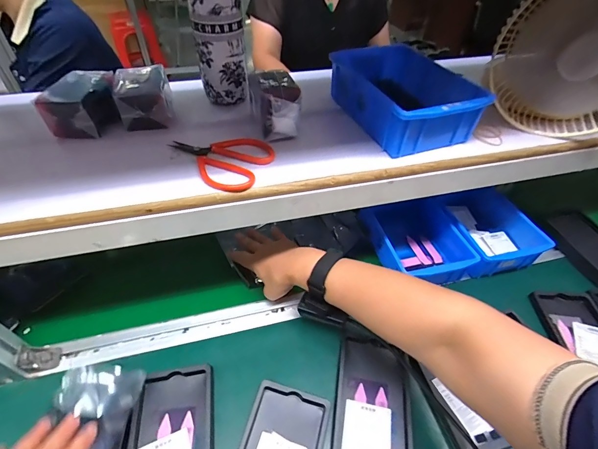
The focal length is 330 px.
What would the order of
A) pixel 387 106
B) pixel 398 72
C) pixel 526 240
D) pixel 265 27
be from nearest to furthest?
pixel 387 106 → pixel 398 72 → pixel 526 240 → pixel 265 27

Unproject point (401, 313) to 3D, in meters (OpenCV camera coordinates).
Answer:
(0.110, 0.095, 0.349)

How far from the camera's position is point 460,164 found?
0.413 meters

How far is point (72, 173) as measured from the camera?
0.381 m

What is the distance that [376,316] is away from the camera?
1.214ft

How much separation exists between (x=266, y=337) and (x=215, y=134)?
11.72 inches

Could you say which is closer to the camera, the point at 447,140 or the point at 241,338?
the point at 447,140

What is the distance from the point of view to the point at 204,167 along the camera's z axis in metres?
0.376

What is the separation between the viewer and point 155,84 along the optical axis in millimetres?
422

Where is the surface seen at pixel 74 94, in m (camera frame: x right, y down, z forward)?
(-0.266, -0.153, 0.389)

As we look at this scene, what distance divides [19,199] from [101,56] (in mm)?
629

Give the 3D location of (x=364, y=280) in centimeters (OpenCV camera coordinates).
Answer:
(7.6, 6.5, 38.1)

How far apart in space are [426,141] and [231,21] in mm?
286

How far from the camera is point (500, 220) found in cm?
60.6

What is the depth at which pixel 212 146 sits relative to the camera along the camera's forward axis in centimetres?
40.2

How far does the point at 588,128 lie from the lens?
1.430 ft

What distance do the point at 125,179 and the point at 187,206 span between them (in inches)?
3.58

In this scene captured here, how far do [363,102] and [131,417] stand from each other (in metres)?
0.480

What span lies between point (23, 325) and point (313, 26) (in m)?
0.935

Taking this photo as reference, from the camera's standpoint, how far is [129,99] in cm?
39.5

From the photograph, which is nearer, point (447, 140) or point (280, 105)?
point (280, 105)

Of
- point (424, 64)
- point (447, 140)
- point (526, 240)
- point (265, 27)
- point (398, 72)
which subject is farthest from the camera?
point (265, 27)

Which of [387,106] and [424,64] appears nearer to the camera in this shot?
[387,106]
